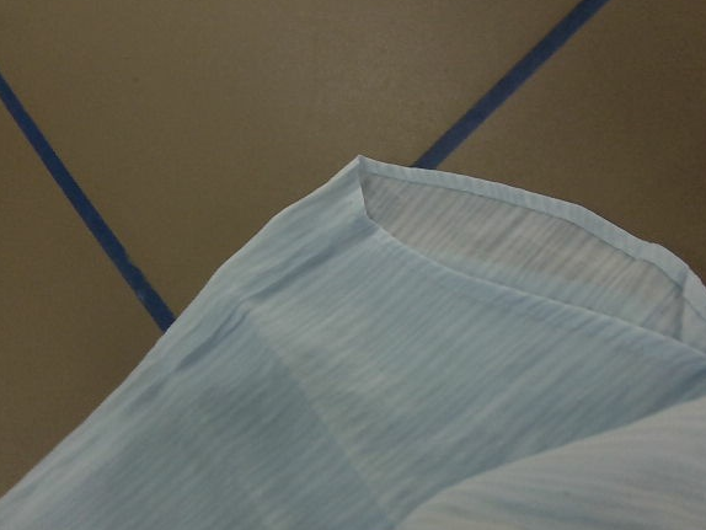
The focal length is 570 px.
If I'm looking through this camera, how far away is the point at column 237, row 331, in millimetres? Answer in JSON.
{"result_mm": 273}
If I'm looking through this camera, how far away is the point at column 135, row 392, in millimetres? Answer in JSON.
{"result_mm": 278}
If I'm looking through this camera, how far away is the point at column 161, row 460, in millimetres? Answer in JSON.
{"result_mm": 262}
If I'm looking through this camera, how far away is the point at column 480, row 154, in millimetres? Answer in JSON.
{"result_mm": 267}
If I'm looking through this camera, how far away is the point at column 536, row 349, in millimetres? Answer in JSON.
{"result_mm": 227}
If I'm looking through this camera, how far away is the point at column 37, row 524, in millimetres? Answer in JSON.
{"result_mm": 270}
